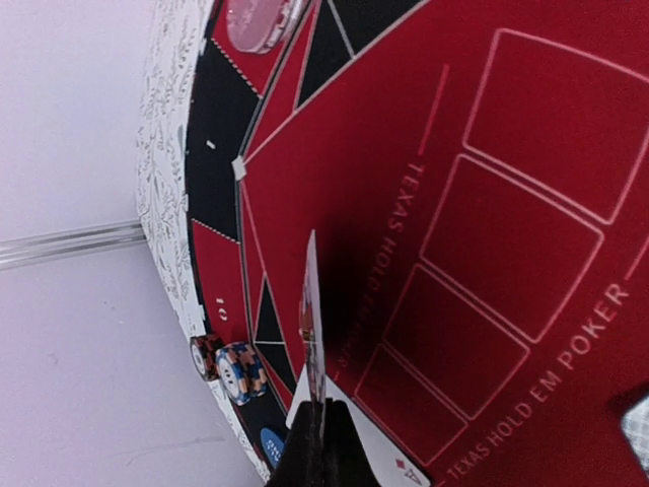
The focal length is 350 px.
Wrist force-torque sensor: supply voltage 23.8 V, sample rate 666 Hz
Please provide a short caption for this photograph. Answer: Gripper holding a card over a poker mat
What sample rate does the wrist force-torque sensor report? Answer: 666 Hz
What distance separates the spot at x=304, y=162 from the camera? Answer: 144 millimeters
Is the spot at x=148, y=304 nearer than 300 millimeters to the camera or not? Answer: no
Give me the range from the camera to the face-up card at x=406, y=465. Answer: 121 millimeters
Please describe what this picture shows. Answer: A dark gripper holds a thin card, seen nearly edge-on, above a red and black poker mat on which chips and another card are lying.
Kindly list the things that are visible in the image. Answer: The image shows a poker mat, poker chips, playing cards, a black gripper, a white patterned cloth and a pale surface with a metallic strip.
